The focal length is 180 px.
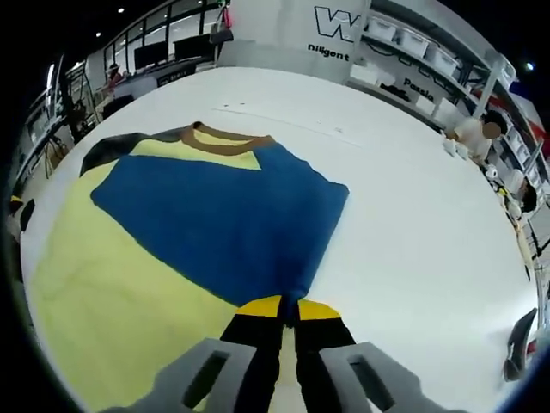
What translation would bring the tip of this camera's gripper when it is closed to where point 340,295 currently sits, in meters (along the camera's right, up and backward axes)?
(0.034, -0.009, -0.002)

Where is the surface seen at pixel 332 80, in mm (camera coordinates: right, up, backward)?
(622, 1748, -1825)

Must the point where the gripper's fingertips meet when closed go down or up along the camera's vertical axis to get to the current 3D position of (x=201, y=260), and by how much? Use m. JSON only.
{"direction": "up", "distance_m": 0.021}

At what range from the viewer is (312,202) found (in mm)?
167

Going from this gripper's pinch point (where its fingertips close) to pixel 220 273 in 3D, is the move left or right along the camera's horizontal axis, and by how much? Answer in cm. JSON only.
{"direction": "left", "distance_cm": 5.8}

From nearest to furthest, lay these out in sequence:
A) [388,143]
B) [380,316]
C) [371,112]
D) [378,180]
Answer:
[380,316]
[378,180]
[388,143]
[371,112]

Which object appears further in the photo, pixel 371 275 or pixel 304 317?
pixel 371 275

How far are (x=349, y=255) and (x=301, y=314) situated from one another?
0.084 m

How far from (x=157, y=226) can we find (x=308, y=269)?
134 mm

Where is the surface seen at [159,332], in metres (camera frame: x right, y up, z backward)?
(-0.092, -0.087, -0.089)

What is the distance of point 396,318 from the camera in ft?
0.387

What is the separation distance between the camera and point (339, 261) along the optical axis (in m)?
0.147

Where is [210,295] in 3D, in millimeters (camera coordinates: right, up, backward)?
(-54, -59, -115)

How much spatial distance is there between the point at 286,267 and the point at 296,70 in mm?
1002

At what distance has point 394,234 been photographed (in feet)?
0.565

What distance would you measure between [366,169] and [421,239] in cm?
12.3

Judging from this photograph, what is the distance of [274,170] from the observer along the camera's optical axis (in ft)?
0.628

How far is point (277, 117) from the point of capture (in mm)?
295

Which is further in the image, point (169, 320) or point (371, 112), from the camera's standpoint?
point (371, 112)

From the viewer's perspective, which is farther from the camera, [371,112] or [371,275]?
[371,112]

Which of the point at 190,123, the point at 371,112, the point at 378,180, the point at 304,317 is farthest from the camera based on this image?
the point at 371,112

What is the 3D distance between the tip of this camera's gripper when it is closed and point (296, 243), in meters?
0.035

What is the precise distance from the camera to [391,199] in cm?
20.6

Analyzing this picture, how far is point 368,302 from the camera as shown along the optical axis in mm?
127

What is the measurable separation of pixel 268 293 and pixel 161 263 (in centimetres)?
9.0

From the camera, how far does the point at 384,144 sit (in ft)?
1.002

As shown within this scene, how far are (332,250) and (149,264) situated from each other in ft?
0.523
